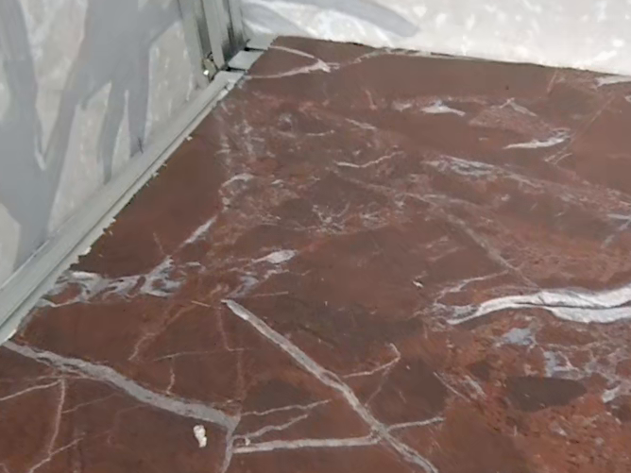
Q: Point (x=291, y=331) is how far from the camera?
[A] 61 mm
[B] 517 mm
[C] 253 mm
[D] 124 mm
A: [C]
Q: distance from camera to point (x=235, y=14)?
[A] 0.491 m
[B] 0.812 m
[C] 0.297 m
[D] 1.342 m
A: [A]
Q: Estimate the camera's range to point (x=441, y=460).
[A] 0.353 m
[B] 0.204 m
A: [B]
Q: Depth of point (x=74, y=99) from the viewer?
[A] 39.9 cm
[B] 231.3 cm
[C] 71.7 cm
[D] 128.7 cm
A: [A]
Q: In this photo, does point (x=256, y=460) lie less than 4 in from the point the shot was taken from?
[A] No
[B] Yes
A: [A]
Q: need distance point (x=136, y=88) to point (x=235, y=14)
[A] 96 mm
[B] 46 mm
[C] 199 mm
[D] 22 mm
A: [A]
